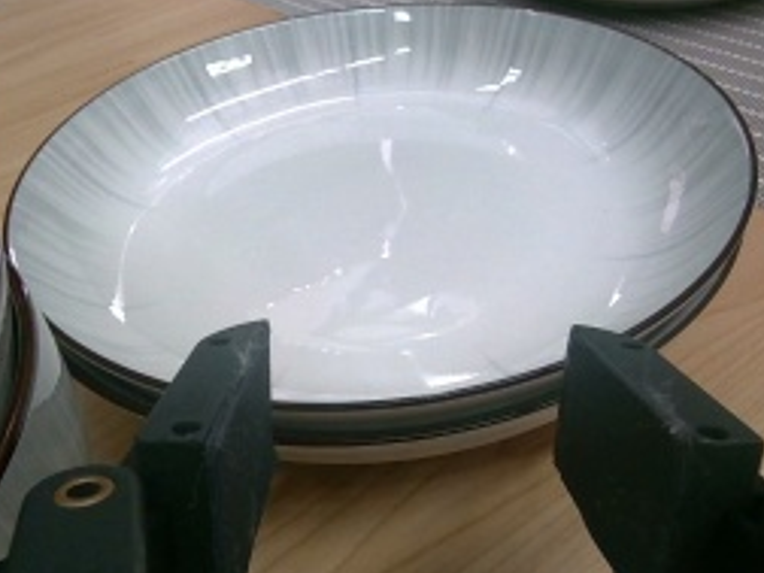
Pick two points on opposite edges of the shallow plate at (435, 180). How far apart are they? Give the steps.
True span ≈ 16.5 cm
Edge pixels: (10, 221), (749, 202)
Span in pixels = √((749 − 10)² + (221 − 202)²) = 739 px
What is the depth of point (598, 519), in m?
0.09
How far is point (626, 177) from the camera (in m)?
0.18
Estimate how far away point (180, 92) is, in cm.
21.4
